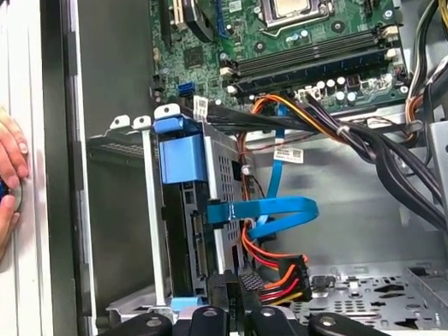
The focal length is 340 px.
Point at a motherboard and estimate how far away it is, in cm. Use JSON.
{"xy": [250, 22], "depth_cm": 35.0}
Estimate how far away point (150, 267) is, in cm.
30.7
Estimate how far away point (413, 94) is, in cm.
28.3
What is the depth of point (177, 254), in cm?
20.4
